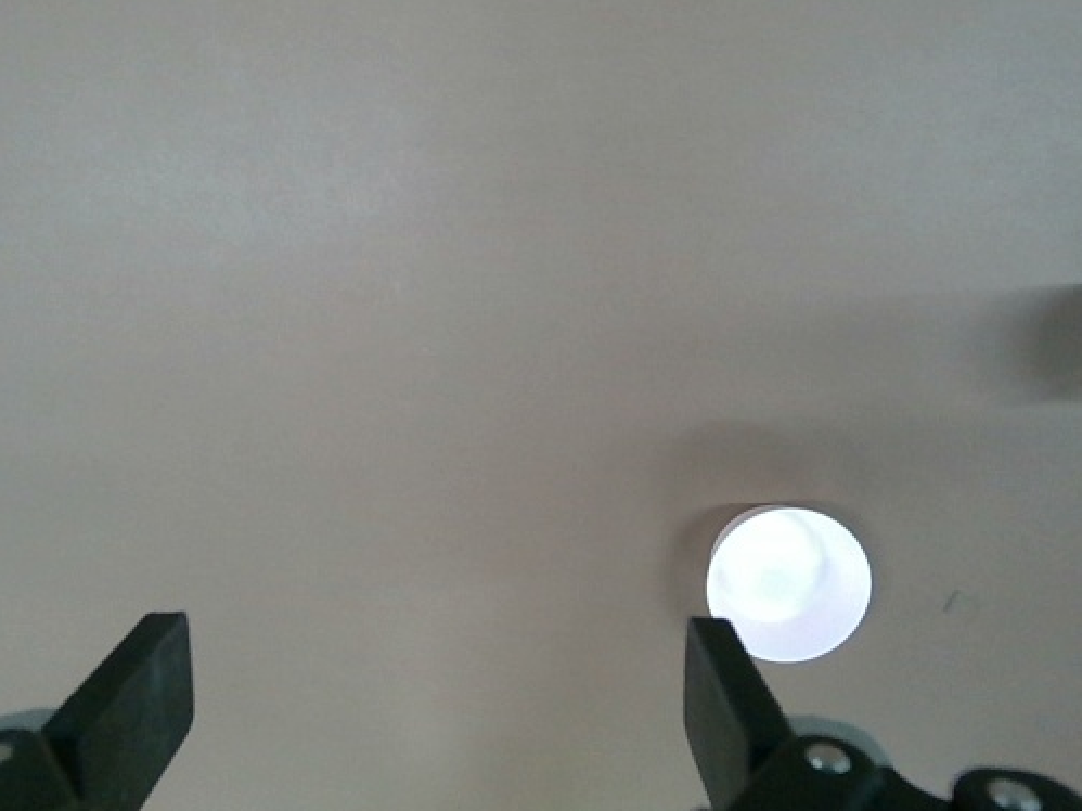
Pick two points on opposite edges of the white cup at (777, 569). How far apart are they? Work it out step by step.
Real size ≈ 12.3 cm
Opposite edges: (730, 522), (847, 639)
Size in pixels = √((847 - 730)² + (639 - 522)²) = 165 px
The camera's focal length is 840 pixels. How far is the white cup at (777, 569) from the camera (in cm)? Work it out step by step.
Distance from the camera = focal length × real size / size in pixels = 840 × 12.3 / 165 = 62.6 cm
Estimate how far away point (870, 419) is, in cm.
63.2
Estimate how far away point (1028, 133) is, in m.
0.597
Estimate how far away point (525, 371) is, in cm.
64.3
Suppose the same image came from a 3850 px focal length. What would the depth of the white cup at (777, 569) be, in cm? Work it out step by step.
Distance from the camera = focal length × real size / size in pixels = 3850 × 12.3 / 165 = 287.0 cm
